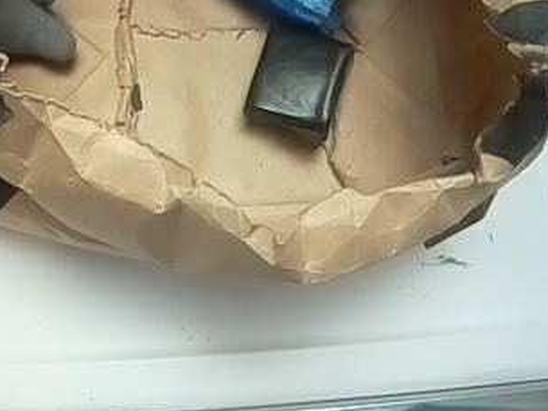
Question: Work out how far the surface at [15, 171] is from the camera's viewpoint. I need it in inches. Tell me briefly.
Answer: In camera coordinates, the surface at [15, 171] has a depth of 7.0 in.

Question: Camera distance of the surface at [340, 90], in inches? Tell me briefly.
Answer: The surface at [340, 90] is at a depth of 11.5 in.

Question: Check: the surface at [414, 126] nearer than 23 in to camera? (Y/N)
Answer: Y

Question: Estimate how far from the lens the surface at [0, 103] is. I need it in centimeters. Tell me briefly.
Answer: From the lens, the surface at [0, 103] is about 16.8 cm away.

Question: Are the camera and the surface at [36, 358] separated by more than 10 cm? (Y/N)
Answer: Y

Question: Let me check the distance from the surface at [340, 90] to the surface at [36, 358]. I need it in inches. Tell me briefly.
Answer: From the surface at [340, 90] to the surface at [36, 358] it is 7.5 in.

